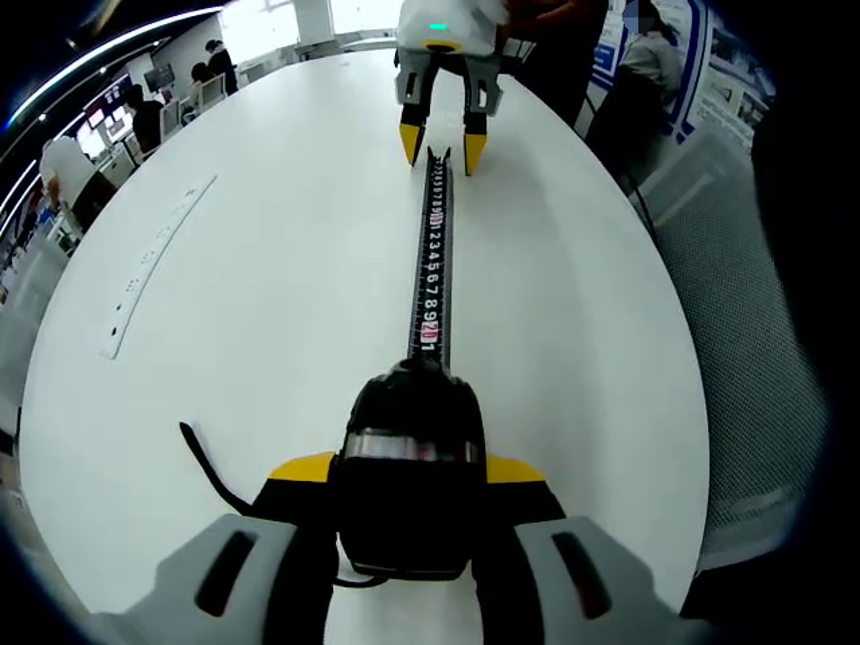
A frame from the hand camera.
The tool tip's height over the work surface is 3 cm.
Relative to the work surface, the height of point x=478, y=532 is 8 cm.
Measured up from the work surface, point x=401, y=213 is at 0 cm.
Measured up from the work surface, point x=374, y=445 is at 8 cm.
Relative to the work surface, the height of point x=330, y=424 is 0 cm.
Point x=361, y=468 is 8 cm above the work surface.
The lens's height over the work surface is 16 cm.
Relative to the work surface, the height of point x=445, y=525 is 8 cm.
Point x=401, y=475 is 8 cm above the work surface.
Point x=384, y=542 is 8 cm above the work surface.
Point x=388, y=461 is 8 cm above the work surface.
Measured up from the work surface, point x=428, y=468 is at 8 cm.
